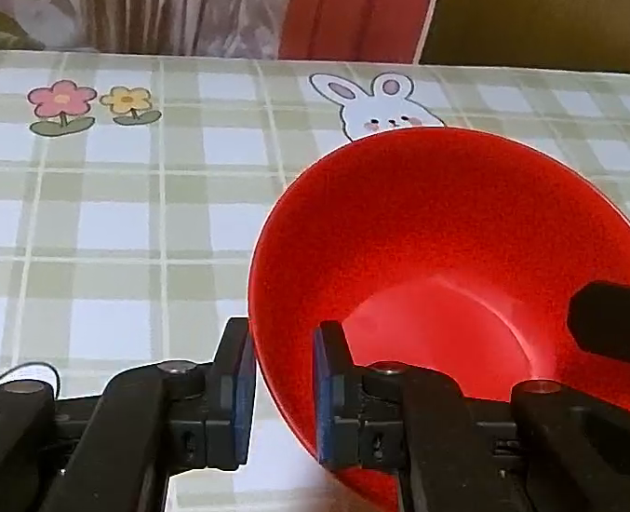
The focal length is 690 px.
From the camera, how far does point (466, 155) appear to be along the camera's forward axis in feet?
0.622

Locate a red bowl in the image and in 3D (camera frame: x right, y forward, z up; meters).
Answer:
(441, 276), at (0.037, 0.200, -0.007)

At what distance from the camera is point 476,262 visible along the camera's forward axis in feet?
0.652

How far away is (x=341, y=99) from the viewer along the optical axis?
1.394ft

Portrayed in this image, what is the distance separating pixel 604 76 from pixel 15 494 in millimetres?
542

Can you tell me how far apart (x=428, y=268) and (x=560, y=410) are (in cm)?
11.4

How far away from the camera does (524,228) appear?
0.192 m

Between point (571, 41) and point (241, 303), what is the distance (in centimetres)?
37.0

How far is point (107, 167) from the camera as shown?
1.137 feet

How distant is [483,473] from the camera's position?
0.239 ft

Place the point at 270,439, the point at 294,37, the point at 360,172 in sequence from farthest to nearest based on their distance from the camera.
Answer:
1. the point at 294,37
2. the point at 270,439
3. the point at 360,172

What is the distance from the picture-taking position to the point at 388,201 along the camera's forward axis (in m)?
0.190

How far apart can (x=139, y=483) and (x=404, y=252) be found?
0.135 meters

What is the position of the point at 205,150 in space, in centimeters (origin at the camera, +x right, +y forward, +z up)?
(-6.0, 37.0, 5.7)

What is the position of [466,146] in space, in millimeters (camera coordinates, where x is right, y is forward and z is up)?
(43, 189, 30)

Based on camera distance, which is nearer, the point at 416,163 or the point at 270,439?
the point at 416,163

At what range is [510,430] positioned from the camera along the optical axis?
0.297 feet

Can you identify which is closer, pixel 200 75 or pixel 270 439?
pixel 270 439
